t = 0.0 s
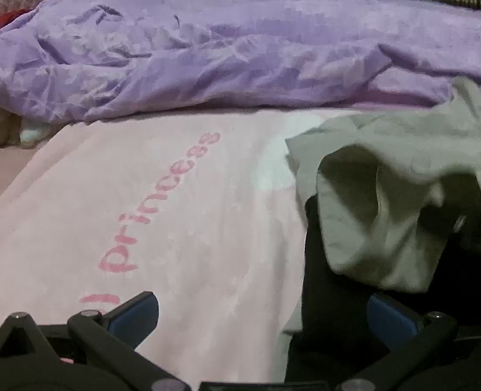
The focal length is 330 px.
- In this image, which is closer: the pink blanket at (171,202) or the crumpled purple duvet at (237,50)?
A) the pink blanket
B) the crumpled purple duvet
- A)
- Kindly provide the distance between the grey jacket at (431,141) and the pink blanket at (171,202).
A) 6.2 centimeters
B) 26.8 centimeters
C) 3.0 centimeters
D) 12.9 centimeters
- B)
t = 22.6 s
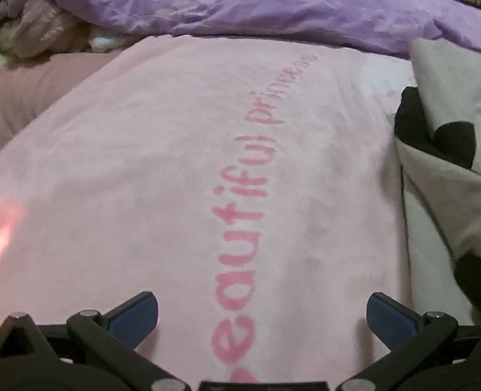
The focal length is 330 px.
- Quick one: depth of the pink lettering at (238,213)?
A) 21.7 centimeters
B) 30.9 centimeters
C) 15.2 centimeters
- A)
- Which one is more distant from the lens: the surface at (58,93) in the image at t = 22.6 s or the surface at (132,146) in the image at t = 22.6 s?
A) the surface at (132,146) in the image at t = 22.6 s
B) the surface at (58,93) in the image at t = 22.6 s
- B)
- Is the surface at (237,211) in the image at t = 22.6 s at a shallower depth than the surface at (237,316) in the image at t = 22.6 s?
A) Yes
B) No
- B)
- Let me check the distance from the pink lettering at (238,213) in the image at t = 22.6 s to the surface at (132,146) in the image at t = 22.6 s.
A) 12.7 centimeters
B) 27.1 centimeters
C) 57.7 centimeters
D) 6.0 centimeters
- A)
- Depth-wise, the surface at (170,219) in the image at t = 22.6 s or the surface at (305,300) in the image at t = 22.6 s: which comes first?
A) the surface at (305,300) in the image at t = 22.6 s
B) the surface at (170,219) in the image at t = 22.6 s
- A)
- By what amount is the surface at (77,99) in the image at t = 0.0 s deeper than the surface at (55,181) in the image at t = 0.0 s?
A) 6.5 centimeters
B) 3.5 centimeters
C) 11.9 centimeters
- C)
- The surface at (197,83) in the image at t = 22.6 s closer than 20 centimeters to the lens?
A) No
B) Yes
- A)
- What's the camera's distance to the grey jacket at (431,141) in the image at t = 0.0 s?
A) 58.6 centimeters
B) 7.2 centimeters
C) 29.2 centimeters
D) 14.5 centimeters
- C)
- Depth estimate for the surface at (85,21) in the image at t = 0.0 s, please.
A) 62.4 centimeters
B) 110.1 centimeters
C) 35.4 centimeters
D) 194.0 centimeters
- A)
